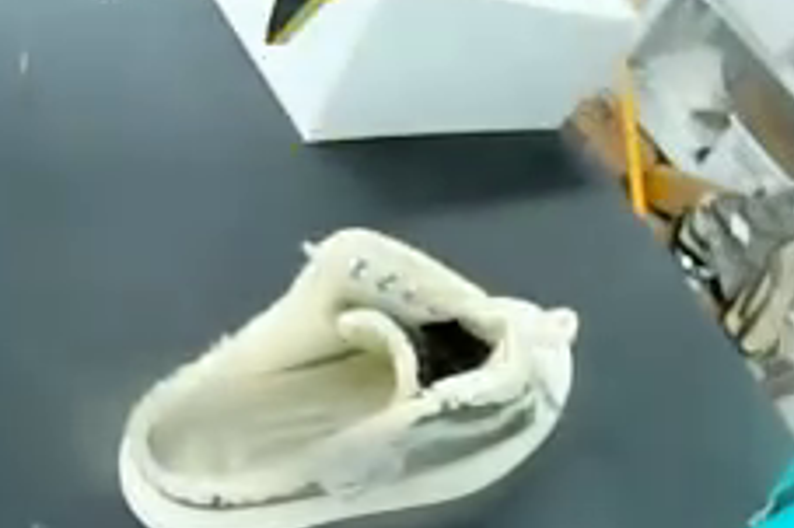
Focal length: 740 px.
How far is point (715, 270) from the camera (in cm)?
179.8
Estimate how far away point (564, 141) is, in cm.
68.1
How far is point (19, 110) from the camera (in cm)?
41.2
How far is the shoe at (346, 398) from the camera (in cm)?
32.8
